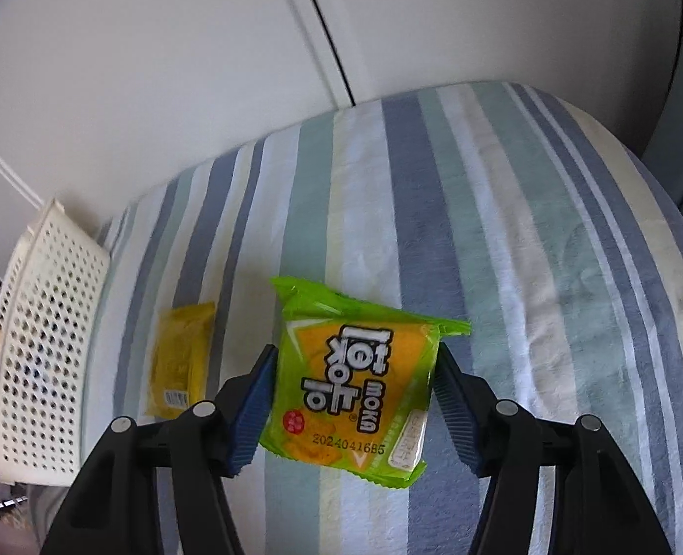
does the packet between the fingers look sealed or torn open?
It looks sealed, with both crimped ends intact.

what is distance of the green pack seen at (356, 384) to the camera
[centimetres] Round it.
Its depth is about 10 centimetres.

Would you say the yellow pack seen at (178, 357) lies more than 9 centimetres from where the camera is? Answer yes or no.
yes

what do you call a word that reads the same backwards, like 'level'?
a palindrome

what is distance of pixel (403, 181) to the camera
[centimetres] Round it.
I'd estimate 18 centimetres.

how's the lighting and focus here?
The light is soft and a bit dim, and the image is slightly soft but clear enough to make out large print.

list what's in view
Two packets on a striped cloth surface, a white perforated basket, pale panels behind, and the black gripper fingers.

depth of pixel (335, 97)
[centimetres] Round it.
It's roughly 23 centimetres from the lens.

